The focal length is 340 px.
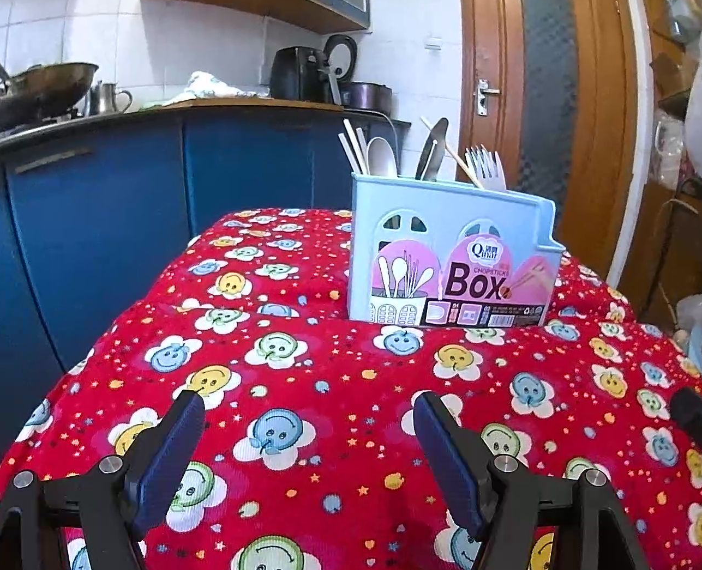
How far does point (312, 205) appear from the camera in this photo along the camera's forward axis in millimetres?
1083

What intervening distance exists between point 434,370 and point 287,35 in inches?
67.95

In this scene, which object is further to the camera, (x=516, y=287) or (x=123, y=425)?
(x=516, y=287)

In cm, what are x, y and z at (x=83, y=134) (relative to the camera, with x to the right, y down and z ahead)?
(-45.1, -27.6, 40.4)

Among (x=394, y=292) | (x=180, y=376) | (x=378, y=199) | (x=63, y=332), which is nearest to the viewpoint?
(x=180, y=376)

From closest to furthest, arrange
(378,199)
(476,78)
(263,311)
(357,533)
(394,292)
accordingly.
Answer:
(357,533) → (378,199) → (394,292) → (263,311) → (476,78)

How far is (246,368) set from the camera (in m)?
0.200

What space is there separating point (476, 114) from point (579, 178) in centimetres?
55.9

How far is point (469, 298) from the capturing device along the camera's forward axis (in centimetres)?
25.6

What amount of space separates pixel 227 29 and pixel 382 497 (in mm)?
1561

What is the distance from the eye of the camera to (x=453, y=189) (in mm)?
224

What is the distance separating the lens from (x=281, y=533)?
0.358 feet

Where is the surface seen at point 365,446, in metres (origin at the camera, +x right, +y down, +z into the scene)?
(0.009, 0.081, 0.156)

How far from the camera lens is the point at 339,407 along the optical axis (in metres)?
0.178

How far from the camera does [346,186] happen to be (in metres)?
1.237

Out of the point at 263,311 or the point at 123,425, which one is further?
the point at 263,311

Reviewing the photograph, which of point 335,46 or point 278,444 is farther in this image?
point 335,46

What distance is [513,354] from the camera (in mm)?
225

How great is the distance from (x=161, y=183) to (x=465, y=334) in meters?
0.632

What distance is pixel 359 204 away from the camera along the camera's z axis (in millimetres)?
237

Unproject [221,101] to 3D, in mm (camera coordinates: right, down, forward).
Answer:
(-268, -408, 618)

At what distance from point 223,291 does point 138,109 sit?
99.4cm

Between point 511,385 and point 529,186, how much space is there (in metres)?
1.479
